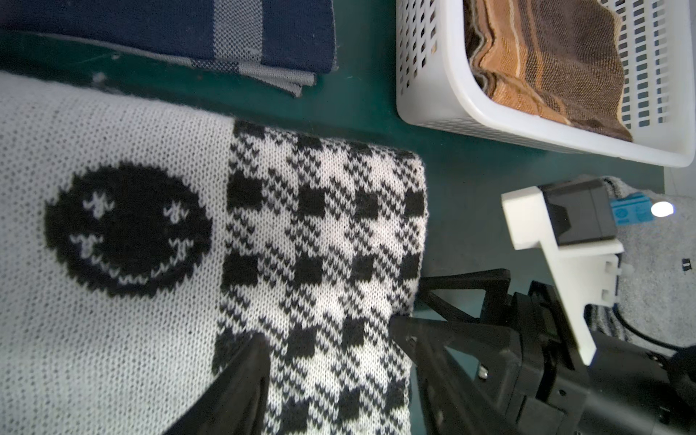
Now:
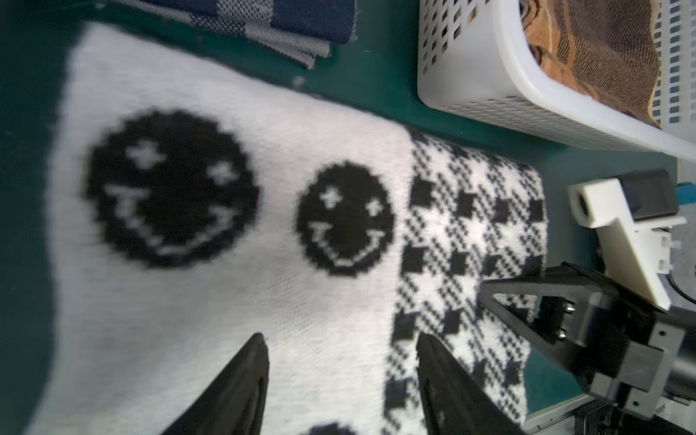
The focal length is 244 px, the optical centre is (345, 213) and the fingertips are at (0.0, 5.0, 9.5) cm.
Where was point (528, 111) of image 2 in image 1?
[486, 129]
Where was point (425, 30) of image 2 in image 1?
[400, 57]
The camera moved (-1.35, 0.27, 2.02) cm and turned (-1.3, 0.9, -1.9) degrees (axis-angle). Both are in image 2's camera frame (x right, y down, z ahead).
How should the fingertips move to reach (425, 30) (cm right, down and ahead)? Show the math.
Same point in image 1: (400, 57)
Lens distortion: small
Without the rotation = (400, 57) rotated by (1.3, -0.9, 1.9) degrees = (402, 52)
Parallax in x = 402 − 425 = -23 px
Pixels from centre = 402 − 345 = 57 px
Depth = (focal length × move right − pixels from centre × move ahead) / parallax = (244 × (-1.35) − 57 × 2.02) / (-23) = (-329.4 − 115.14) / (-23) = -444.54 / (-23) = 19.3 cm
Right of the camera ≈ 6.4 cm
Down from the camera ≈ -13.6 cm
From the fingertips = (right, down, depth) − fingertips = (6.4, -13.6, 19.3) − (0.0, 5.0, 9.5) = (6.4, -18.6, 9.8) cm
Between the fingers? no
